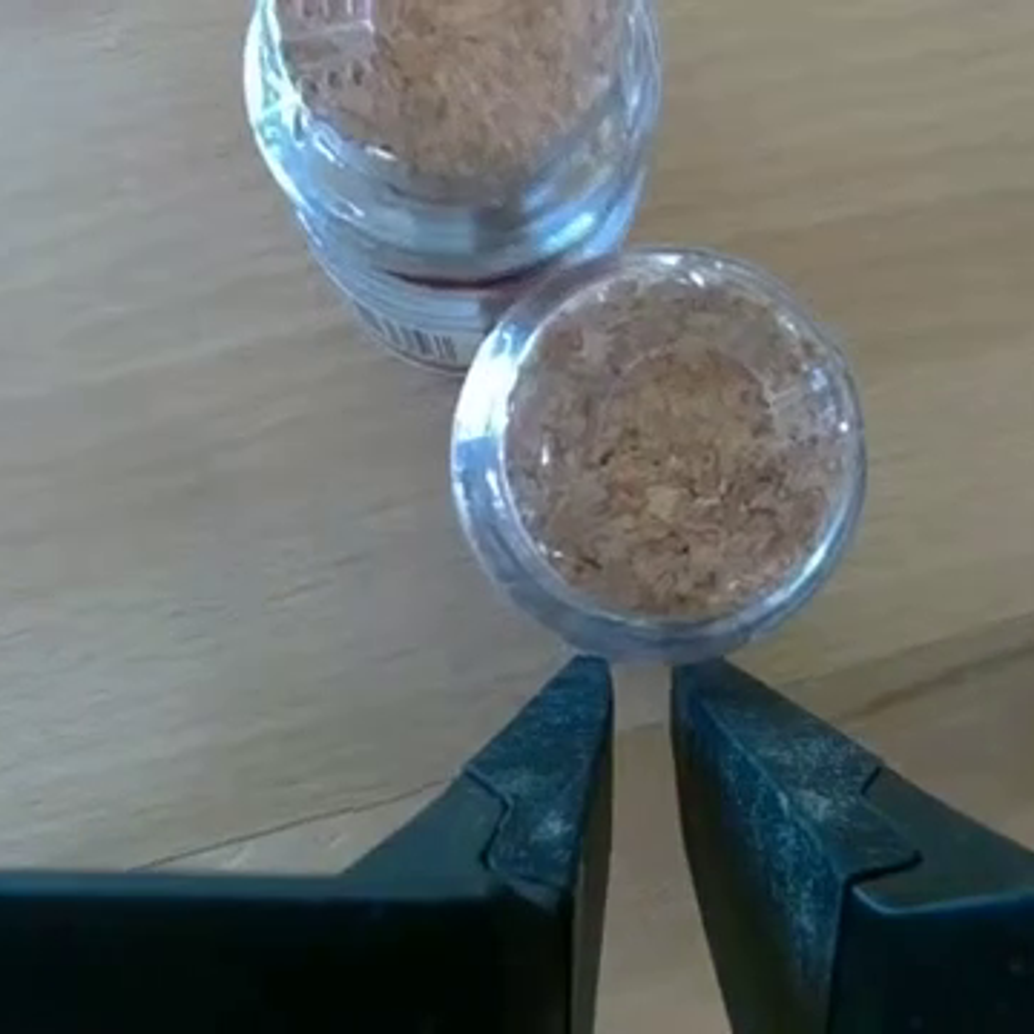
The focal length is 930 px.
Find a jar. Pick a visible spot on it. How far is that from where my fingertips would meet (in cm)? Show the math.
Where the fingertips would meet: at (629, 687), depth ≈ 11.0 cm
Jar: at (656, 460), depth ≈ 8.9 cm
Ahead = object depth - fingertip depth = 8.9 - 11.0 = -2.1 cm
Right of the fingertips ≈ 0.1 cm
Down from the fingertips ≈ -2.5 cm
Straight-line distance = √(ahead² + right² + down²) = √((-2.1)² + 0.1² + (-2.5)²) = 3.3 cm
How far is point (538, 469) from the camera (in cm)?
8.8
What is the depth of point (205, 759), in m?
0.136
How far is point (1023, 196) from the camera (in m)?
0.142
